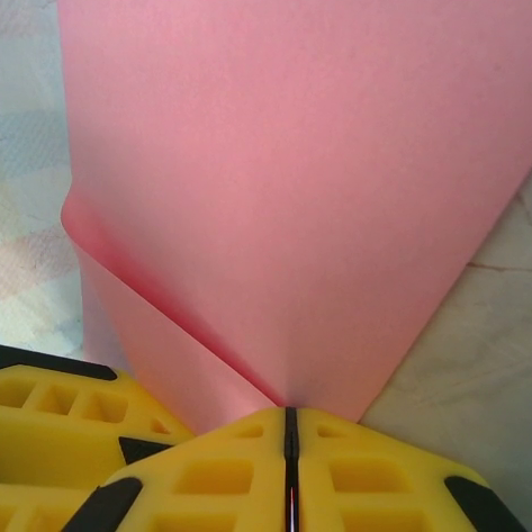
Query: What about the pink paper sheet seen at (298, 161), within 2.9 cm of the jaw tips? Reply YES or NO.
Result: NO
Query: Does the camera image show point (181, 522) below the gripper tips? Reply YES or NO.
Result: YES
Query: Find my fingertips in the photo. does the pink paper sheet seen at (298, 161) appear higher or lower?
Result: higher
